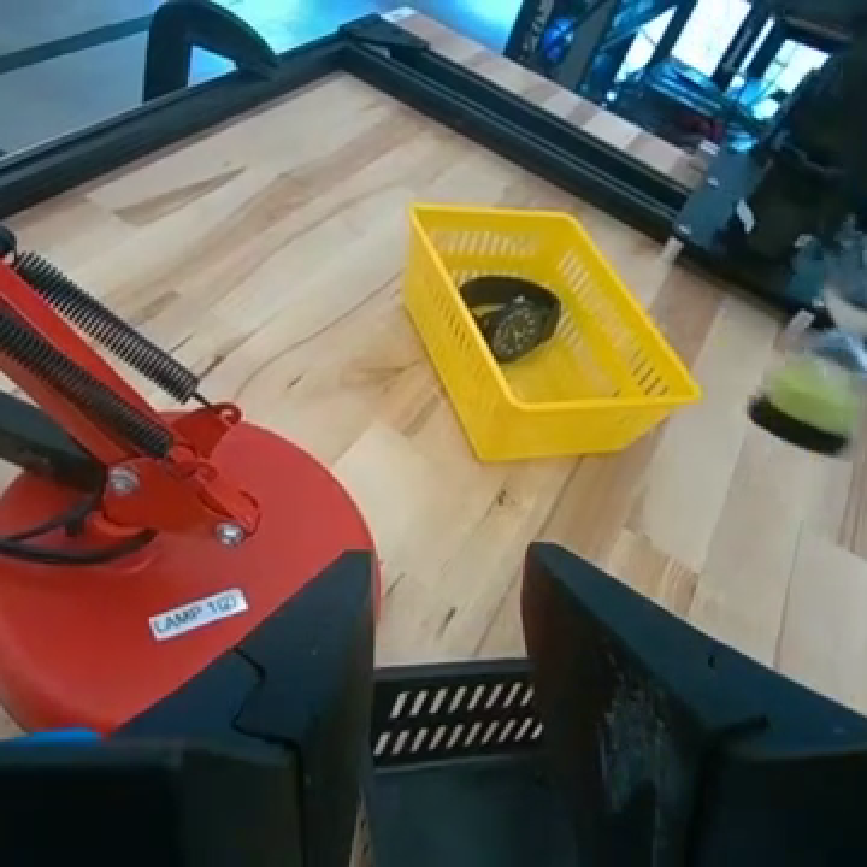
Which horizontal side of the black wristwatch does the robot's hand occupy in the photo? left
In camera terms, the target is the black wristwatch located at (511, 304): what left/right, up/down and forward/back move should the yellow tray located at (550, 405) make to get there? [cm] 0.6 centimetres to the left, 5.8 centimetres up and 7.3 centimetres forward
